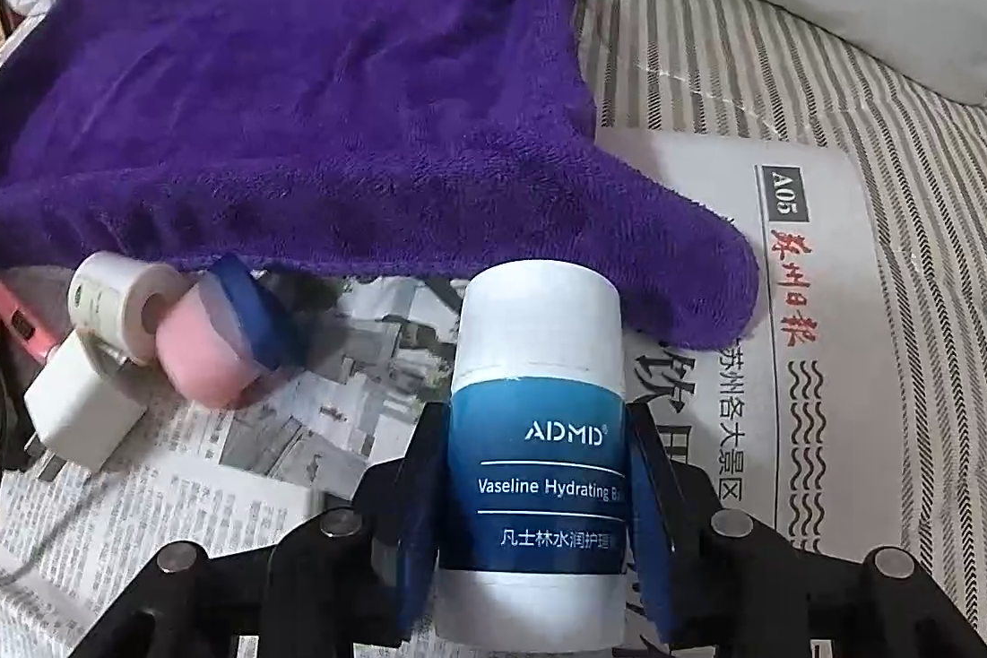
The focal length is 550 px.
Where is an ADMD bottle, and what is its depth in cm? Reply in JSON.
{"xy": [537, 499], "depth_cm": 8.3}
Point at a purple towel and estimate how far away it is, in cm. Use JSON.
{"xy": [348, 87], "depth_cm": 18.9}
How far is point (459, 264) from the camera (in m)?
0.141
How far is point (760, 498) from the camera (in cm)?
11.4
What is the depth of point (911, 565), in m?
0.057
